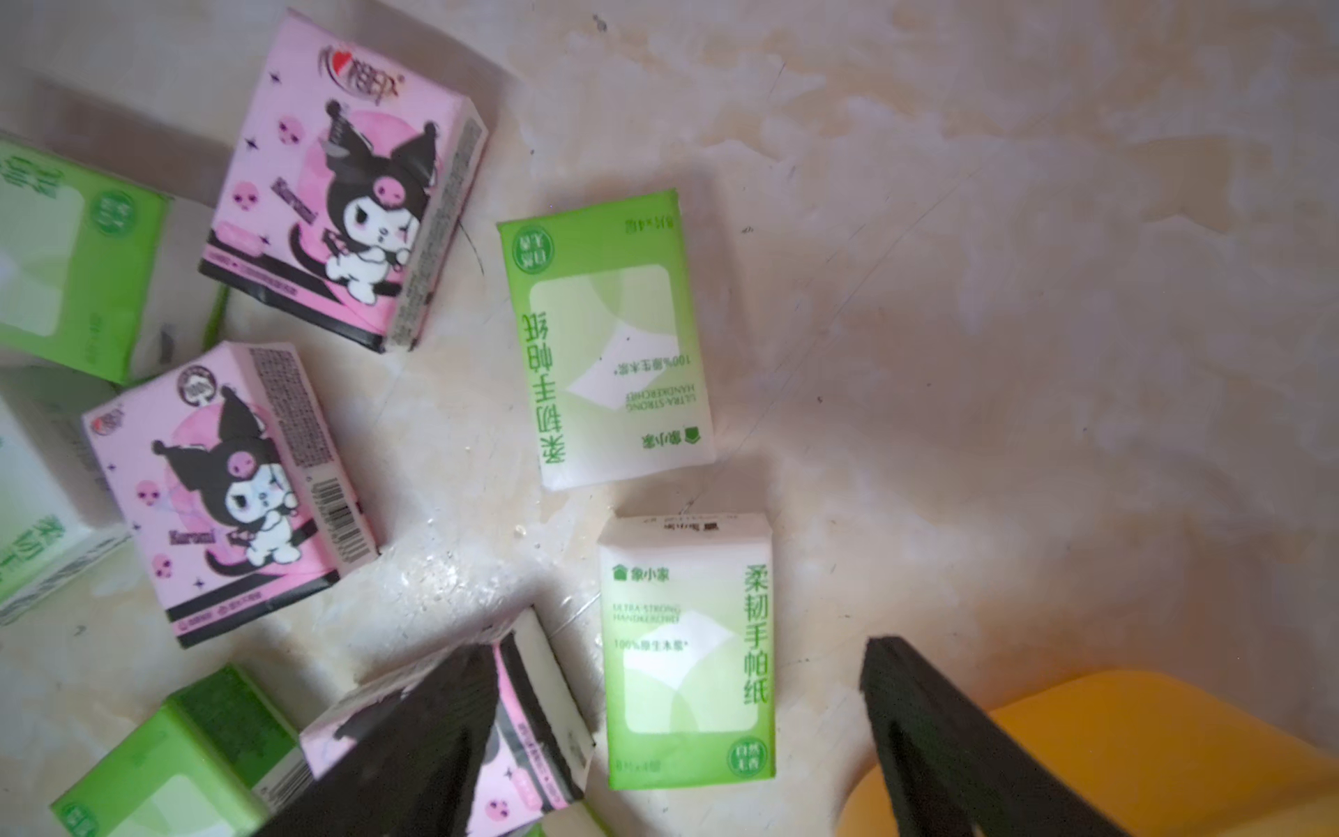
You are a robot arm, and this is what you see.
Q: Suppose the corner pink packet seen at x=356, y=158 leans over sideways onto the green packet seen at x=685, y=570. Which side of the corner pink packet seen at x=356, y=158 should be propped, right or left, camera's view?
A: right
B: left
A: A: right
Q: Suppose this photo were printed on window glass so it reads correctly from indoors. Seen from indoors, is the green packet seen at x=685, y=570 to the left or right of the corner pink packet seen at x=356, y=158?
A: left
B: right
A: B: right
